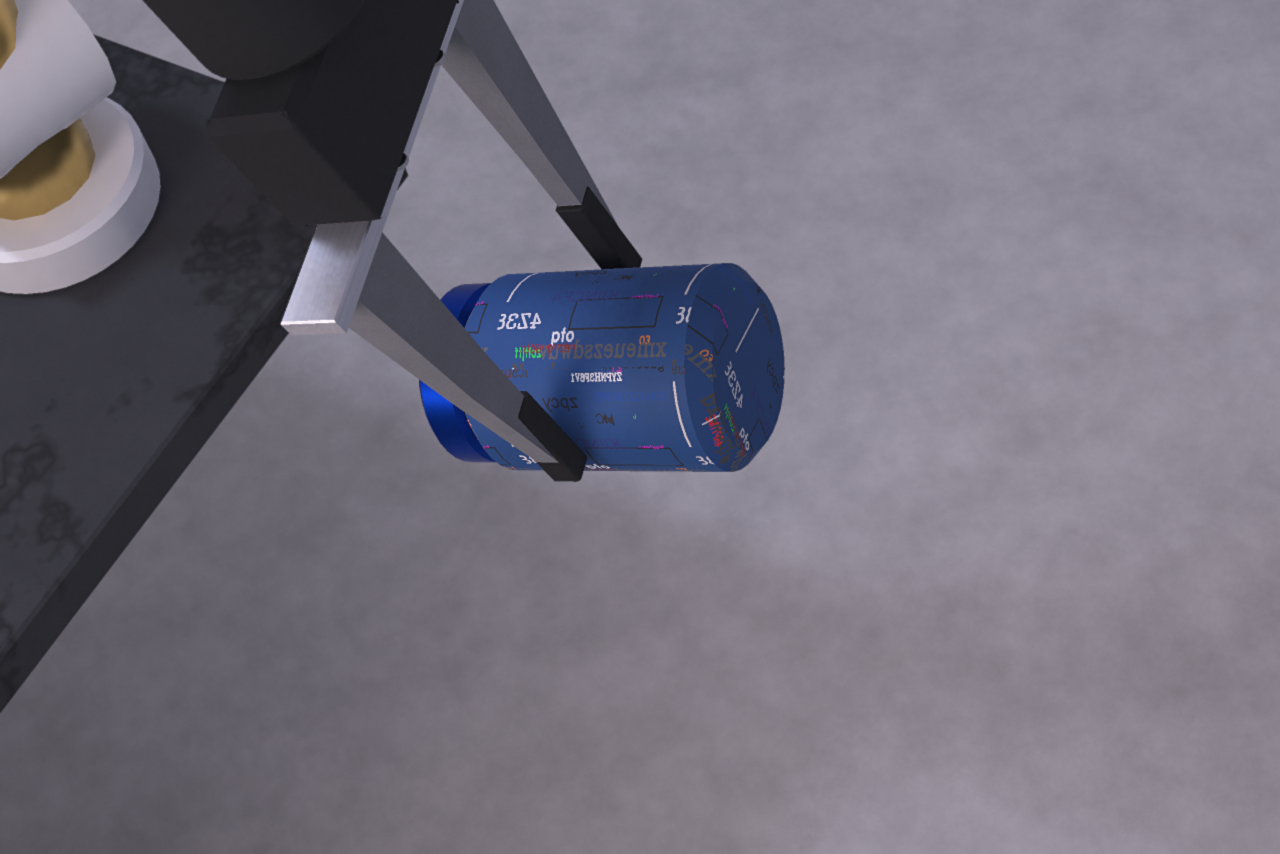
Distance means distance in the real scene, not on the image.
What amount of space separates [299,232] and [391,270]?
1.778 feet

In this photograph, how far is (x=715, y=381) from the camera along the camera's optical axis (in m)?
0.552

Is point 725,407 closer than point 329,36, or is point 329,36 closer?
point 329,36

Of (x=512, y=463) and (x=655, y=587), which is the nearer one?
(x=512, y=463)

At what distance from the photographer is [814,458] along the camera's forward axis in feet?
5.609

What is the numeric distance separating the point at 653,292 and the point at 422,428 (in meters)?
1.235

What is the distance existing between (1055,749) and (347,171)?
119.4cm

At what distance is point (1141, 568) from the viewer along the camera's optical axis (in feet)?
5.285

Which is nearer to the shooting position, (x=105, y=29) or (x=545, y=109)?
(x=545, y=109)

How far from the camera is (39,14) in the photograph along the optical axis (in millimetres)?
924

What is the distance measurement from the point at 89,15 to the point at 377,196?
1.815 m

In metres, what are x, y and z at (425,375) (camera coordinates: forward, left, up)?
(0.515, 0.059, 0.014)

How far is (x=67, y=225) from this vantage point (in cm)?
98.8

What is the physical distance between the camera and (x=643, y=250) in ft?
6.116

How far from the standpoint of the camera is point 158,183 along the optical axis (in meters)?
1.035

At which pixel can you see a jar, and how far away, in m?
(627, 365), 0.557 m

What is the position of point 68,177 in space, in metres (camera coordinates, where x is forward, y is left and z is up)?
(0.990, 0.301, 0.132)

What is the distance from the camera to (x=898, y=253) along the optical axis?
5.986 feet
